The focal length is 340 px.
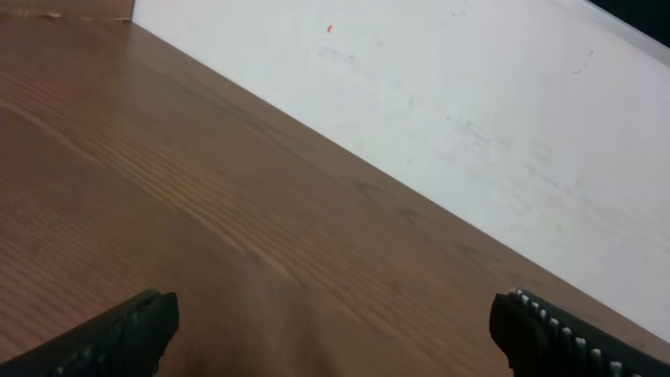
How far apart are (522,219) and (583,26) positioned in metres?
0.313

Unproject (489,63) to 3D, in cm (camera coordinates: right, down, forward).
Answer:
(23.4, -19.5, 52.2)

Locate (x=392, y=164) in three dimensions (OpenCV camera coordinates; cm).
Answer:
(10.0, -4.5, 62.8)

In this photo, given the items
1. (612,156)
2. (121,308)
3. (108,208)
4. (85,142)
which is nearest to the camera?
(121,308)

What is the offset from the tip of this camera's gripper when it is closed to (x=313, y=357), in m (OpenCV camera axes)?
(-0.019, 0.103, 0.180)

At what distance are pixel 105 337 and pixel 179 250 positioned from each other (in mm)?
247

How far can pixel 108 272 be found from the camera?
252 mm

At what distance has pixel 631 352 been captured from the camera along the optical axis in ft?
0.202

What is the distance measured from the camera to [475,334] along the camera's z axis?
0.391 meters

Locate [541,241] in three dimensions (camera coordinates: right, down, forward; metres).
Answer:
(0.371, 0.095, 0.614)

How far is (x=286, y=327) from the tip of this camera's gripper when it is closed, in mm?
212

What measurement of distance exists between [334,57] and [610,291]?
0.657m

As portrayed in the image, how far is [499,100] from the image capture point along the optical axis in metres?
0.538

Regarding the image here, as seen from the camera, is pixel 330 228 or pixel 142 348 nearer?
pixel 142 348

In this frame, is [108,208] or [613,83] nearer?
[108,208]

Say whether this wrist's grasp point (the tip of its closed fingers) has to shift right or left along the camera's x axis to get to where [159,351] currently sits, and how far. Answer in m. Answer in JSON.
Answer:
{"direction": "left", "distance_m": 0.046}

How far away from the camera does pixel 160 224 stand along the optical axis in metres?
0.308

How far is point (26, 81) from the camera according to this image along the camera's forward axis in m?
0.377

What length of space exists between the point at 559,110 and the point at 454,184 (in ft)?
0.647

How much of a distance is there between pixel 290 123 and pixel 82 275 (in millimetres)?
431

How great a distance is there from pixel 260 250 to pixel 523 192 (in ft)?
1.555

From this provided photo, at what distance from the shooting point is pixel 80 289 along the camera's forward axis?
23.3 centimetres

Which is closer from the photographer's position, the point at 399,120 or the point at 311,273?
the point at 311,273

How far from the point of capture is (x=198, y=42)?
2.065 feet

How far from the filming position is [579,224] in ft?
1.918

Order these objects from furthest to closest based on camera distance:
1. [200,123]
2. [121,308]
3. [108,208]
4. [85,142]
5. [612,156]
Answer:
1. [612,156]
2. [200,123]
3. [85,142]
4. [108,208]
5. [121,308]

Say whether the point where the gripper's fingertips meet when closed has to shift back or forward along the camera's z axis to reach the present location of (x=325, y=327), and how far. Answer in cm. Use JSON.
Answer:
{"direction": "forward", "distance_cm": 20.8}
